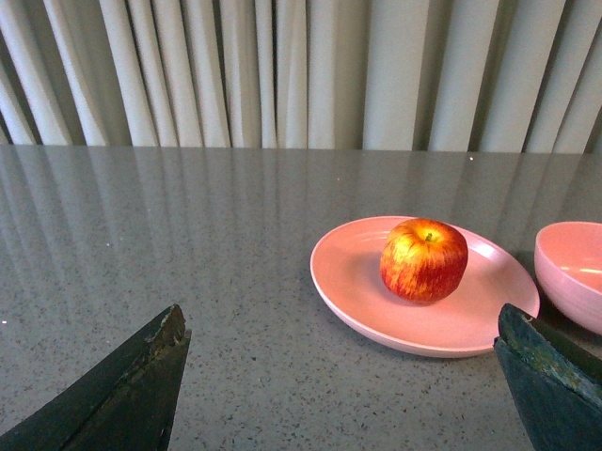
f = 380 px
Could you tell me the side and height adjustment to line the gripper up with the plate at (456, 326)? (in millimetres) Roughly is fine. Write numbers in words.
Answer: Right by one hundred twenty millimetres, down by one hundred fifty-three millimetres.
With 100 millimetres more along my pointing direction, would I still be short of the bowl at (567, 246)?
Answer: Yep.
Left/right offset of the bowl with respect to the end effector? (in millimetres) Roughly is fine. Write numbers in words.
Answer: Right by two hundred forty-nine millimetres.
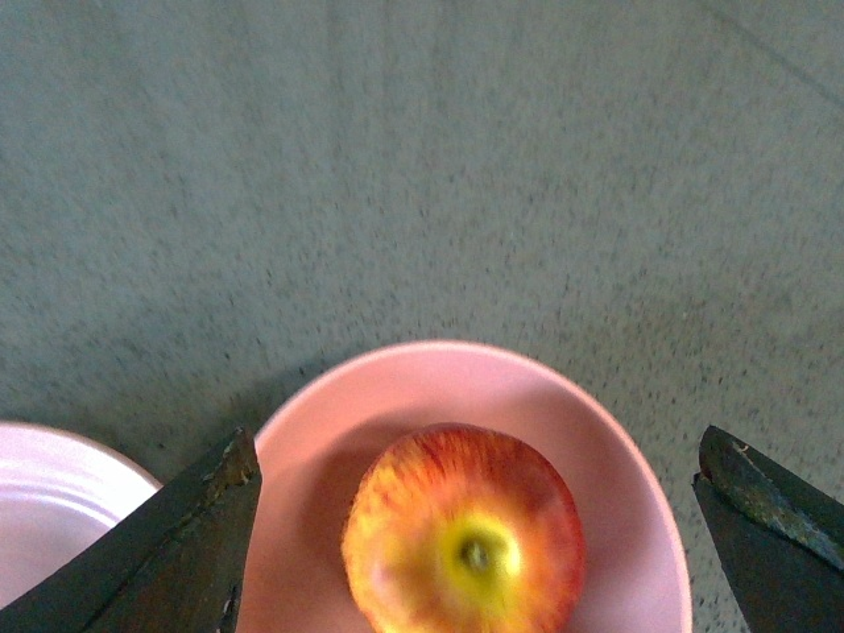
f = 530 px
Could you tell me the side and height adjustment to line the gripper up with the plate at (69, 488)? (in millimetres) Roughly is fine. Write numbers in words.
Answer: Left by one hundred thirty-one millimetres, down by seventy millimetres.
With 30 millimetres more along my pointing direction, would I still be short of the apple?
Answer: Nope.
Left/right offset of the bowl at (323, 438) with respect to the end effector? (in millimetres) Roughly is fine. Write numbers in words.
Answer: Left by forty millimetres.
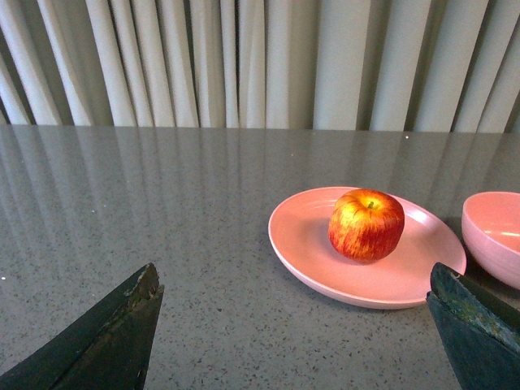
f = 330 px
Could you tell me the side and height adjustment to line the gripper up with the plate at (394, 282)? (in millimetres) Roughly is fine. Write numbers in words.
Answer: Right by one hundred twenty millimetres, down by one hundred fifty-three millimetres.
With 70 millimetres more along my pointing direction, would I still be short of the apple?
Answer: Yep.
Left/right offset of the apple with respect to the end effector? (in millimetres) Roughly is fine. Write numbers in words.
Answer: Right by eighty-nine millimetres.
